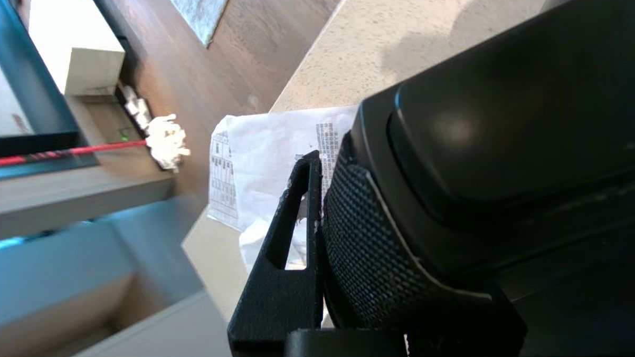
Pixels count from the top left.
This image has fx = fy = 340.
### which one closer to camera, the surface at (27,228) or the surface at (314,100)?
surface at (314,100)

### I'd like the distance from the camera to the surface at (223,100). Answer in m. A rough figure will do. Just the number.
1.8

### Camera distance of the surface at (251,159) (m)? A rough figure will do. Just the number.
0.6

